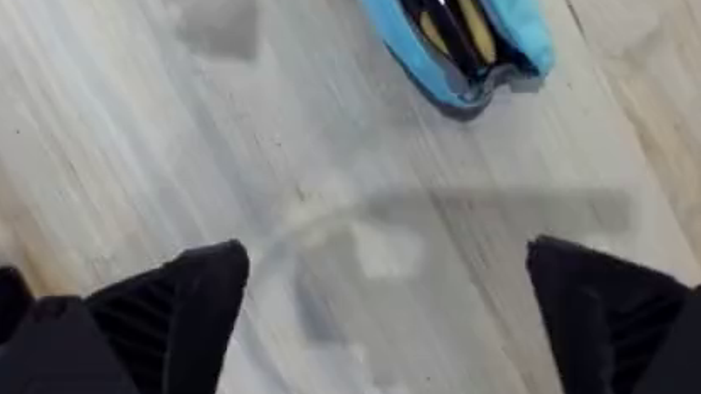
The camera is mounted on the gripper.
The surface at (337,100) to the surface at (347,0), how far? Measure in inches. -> The distance of the surface at (337,100) from the surface at (347,0) is about 2.5 in.
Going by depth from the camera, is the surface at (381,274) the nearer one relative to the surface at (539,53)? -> Nope.
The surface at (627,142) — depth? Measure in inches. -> The distance between the lens and the surface at (627,142) is 15.4 in.
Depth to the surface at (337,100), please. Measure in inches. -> The camera's distance to the surface at (337,100) comes out to 16.0 in.
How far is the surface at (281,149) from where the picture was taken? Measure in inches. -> The estimated depth of the surface at (281,149) from the camera is 16.3 in.
